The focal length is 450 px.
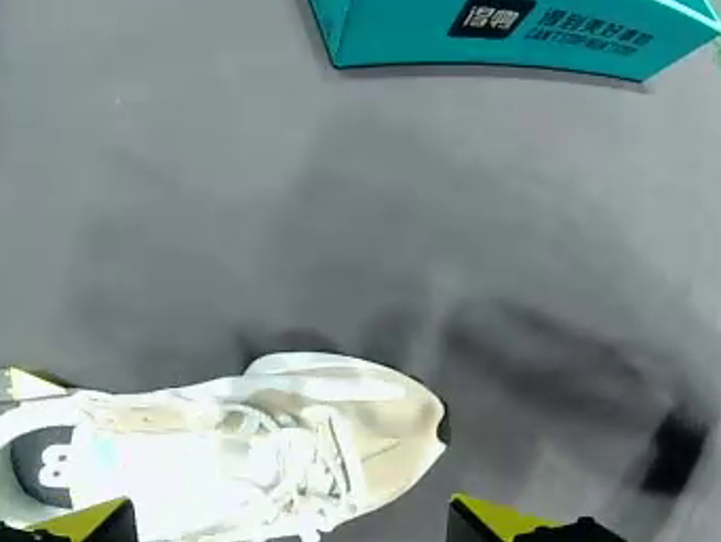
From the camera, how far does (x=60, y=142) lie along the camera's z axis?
0.903 feet

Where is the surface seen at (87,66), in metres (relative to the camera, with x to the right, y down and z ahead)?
(-0.210, -0.178, 0.288)

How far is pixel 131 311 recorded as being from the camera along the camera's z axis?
0.880ft

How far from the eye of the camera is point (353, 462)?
0.215 metres

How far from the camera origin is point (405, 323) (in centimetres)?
30.5

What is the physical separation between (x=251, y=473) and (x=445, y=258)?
0.651 ft

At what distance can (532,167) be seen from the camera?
34.8cm

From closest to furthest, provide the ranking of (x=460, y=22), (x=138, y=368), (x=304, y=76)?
1. (x=138, y=368)
2. (x=460, y=22)
3. (x=304, y=76)

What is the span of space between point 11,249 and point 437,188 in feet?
1.044

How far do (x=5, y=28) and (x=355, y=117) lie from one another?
0.345 metres

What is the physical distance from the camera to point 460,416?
11.91 inches

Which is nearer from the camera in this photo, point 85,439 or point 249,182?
point 85,439

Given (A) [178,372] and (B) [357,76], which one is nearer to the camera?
(A) [178,372]

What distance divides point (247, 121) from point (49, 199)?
0.157 metres

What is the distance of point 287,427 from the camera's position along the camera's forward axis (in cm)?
20.7

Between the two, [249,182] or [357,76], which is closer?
[249,182]

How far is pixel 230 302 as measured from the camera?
0.928ft

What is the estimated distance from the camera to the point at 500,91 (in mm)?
355

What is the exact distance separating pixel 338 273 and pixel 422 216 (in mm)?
75

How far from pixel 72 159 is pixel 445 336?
0.990 ft

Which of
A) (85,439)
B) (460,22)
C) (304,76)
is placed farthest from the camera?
(304,76)

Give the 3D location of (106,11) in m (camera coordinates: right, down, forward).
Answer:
(-0.206, -0.241, 0.299)

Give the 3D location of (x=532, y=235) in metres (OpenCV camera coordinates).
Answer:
(0.137, -0.032, 0.338)
